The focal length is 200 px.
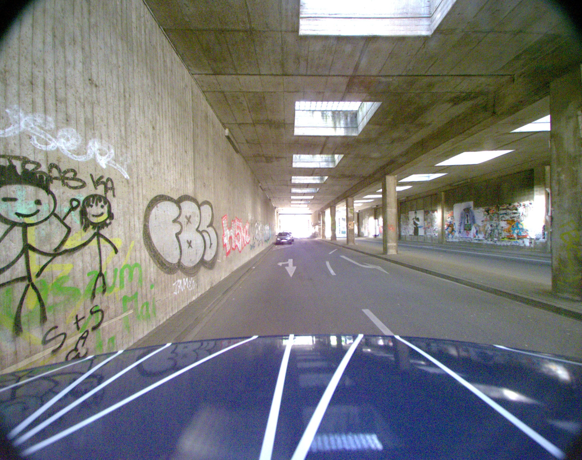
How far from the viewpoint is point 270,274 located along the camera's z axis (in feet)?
25.9

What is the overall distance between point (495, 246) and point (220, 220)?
17.0 m

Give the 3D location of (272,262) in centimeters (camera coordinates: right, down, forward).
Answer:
(-106, 161, 1091)

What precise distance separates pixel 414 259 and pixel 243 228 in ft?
26.5

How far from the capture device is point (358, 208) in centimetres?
3597

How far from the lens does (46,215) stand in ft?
5.92

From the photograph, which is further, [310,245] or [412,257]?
[310,245]

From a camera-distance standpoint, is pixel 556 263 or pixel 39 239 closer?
pixel 39 239

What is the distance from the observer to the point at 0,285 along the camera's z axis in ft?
4.84

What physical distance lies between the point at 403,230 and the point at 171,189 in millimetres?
25584

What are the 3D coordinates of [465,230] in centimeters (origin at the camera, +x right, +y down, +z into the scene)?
(1321, -12, 1558)

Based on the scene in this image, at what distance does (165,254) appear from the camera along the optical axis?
3.49 meters

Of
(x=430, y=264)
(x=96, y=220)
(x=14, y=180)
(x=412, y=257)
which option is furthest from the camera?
(x=412, y=257)

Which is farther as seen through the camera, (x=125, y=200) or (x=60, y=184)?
(x=125, y=200)

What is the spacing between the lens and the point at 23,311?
5.33 feet

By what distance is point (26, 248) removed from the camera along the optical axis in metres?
1.66

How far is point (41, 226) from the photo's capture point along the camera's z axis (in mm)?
1759

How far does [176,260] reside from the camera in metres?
3.76

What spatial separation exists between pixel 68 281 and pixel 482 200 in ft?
64.9

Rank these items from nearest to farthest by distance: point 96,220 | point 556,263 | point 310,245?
point 96,220, point 556,263, point 310,245

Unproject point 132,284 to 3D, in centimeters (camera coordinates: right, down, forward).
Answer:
(-216, 69, 275)

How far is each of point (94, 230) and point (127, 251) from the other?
0.56m

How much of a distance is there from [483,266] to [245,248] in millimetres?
9960
